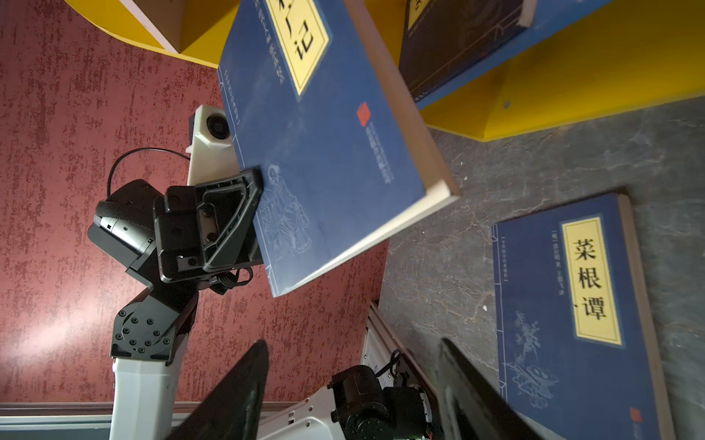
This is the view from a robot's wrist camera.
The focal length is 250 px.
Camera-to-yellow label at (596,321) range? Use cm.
19.8 centimeters

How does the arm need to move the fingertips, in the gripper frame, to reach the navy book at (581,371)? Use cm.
Right by 19.3 centimeters, down by 11.3 centimeters, forward by 6.3 centimeters

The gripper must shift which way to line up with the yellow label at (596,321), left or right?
Right

